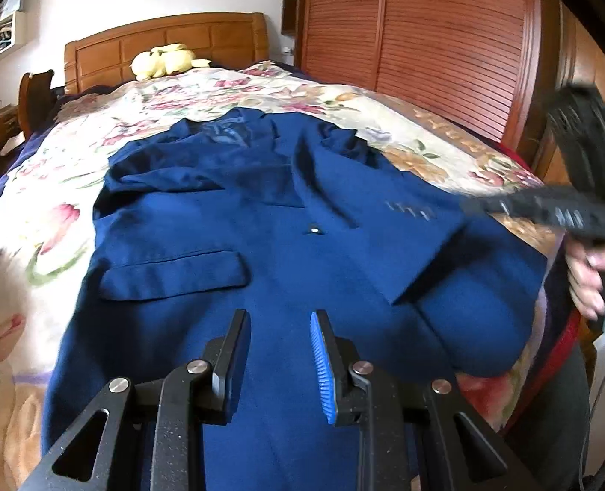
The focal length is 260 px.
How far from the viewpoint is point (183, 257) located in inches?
8.38

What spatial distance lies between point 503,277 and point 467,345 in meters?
0.113

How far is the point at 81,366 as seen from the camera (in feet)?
0.337

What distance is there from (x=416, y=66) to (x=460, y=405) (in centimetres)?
114.4

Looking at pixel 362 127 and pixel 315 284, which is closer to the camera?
pixel 315 284

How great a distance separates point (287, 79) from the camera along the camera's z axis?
111.1cm

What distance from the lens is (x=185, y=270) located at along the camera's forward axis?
20.0cm

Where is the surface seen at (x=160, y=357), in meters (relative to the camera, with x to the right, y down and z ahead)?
(-0.092, 0.074, 0.143)

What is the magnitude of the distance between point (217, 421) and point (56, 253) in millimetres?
310

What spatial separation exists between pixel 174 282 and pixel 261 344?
0.089 metres

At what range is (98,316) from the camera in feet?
0.464

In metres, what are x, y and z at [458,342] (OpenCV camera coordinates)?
(0.120, 0.071, 0.164)

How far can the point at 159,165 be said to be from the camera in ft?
1.066

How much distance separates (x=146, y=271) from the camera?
0.192 m

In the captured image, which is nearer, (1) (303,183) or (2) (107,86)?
(1) (303,183)

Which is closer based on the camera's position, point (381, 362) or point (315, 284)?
point (381, 362)

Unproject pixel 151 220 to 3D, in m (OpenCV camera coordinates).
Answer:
(-0.164, -0.029, 0.255)

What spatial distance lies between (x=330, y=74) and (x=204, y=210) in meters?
1.368

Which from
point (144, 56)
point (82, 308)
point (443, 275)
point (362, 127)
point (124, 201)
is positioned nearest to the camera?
point (82, 308)

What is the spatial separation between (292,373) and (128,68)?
6.127 ft

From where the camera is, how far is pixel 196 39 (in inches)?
48.64

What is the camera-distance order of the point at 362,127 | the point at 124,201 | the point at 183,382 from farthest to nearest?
the point at 362,127, the point at 124,201, the point at 183,382

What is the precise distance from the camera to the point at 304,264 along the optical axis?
22.0cm
